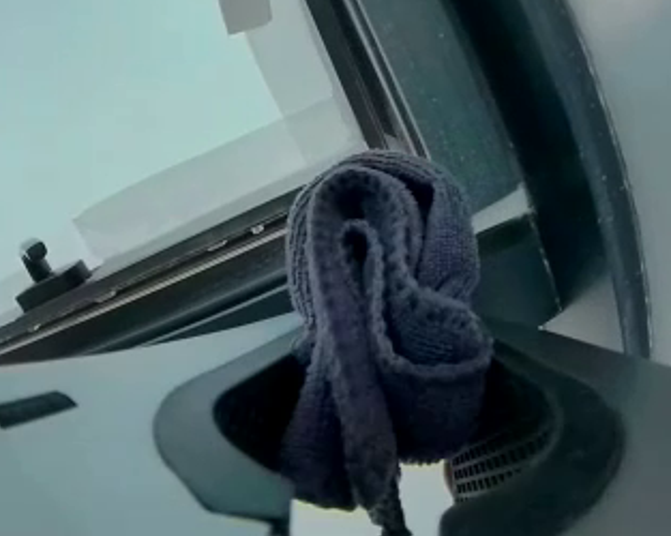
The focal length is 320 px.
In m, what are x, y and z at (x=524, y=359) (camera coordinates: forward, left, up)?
(0.070, -0.042, -0.024)

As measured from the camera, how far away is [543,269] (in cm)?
14.8

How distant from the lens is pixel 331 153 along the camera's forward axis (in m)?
0.290

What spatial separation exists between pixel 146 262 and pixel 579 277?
1.092 ft

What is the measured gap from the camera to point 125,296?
12.00 inches

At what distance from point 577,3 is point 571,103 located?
0.112ft

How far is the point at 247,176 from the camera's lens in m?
0.308

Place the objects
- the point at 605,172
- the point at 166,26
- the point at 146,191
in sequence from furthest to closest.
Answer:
the point at 146,191 > the point at 166,26 > the point at 605,172

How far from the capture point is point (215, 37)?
0.241m

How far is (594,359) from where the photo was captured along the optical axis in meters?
0.063

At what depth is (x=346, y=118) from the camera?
10.36 inches

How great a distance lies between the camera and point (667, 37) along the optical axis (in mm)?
42

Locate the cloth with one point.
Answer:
(384, 305)

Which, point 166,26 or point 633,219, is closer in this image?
point 633,219

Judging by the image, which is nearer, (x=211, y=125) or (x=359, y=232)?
(x=359, y=232)

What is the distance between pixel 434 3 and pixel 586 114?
0.068 m

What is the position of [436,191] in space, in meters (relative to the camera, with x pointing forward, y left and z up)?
(0.087, -0.028, 0.021)

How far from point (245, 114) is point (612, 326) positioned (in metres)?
0.314
